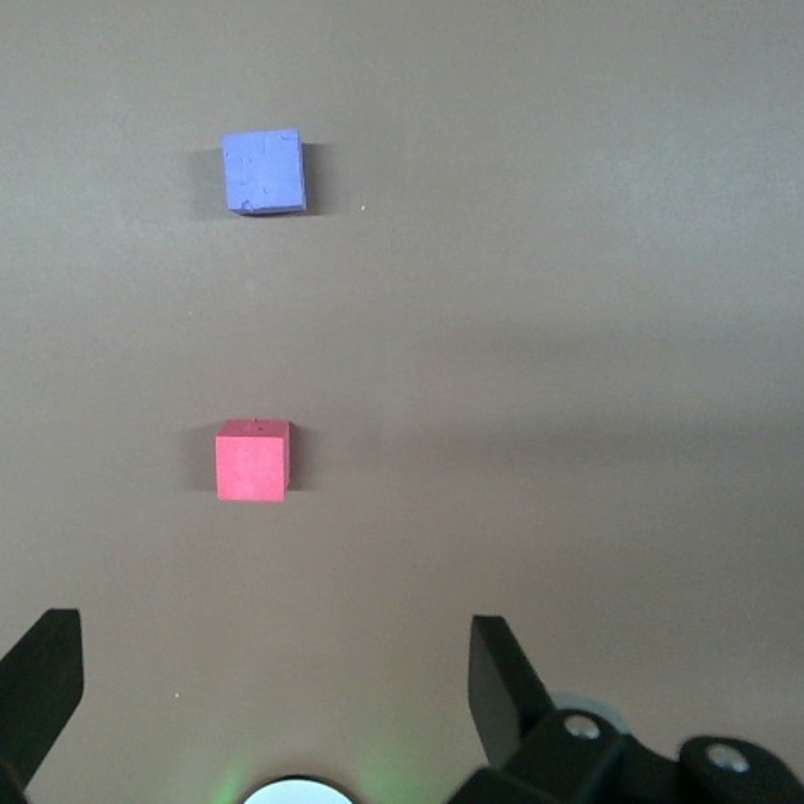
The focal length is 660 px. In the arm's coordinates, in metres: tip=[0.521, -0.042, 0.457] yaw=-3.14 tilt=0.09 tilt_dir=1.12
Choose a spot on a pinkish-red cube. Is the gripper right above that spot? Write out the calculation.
Pinkish-red cube: at (254, 463)
Going straight down, the gripper lands at: (326, 385)
Offset right in the image ≈ -0.063 m
Offset up in the image ≈ -0.060 m
Image right, in the arm's axes = (cos(yaw), sin(yaw)) = (cos(-3.14), sin(-3.14)) = (-1.000, -0.002)
Image up, in the arm's axes = (-sin(yaw), cos(yaw)) = (0.002, -1.000)
Move = offset right × image right + offset up × image up = -0.063 × (-1.000, -0.002) + (-0.060) × (0.002, -1.000) = (0.063, 0.060) m
Goal = tip + move = (0.521, -0.042) + (0.063, 0.060) = (0.584, 0.018) m
Length of the move = √(0.063² + 0.060²) = 0.087 m
Lined up (within 0.02 m)? 0.087 ≥ 0.02, so no
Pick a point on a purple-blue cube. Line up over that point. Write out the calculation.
Purple-blue cube: at (264, 172)
Going straight down, the gripper lands at: (326, 385)
Offset right in the image ≈ -0.045 m
Offset up in the image ≈ 0.182 m
Image right, in the arm's axes = (cos(yaw), sin(yaw)) = (cos(-3.14), sin(-3.14)) = (-1.000, -0.002)
Image up, in the arm's axes = (-sin(yaw), cos(yaw)) = (0.002, -1.000)
Move = offset right × image right + offset up × image up = -0.045 × (-1.000, -0.002) + 0.182 × (0.002, -1.000) = (0.045, -0.182) m
Goal = tip + move = (0.521, -0.042) + (0.045, -0.182) = (0.566, -0.224) m
Length of the move = √(0.045² + (-0.182)²) = 0.187 m
Lined up before the move (within 0.02 m)? 0.187 ≥ 0.02, so no
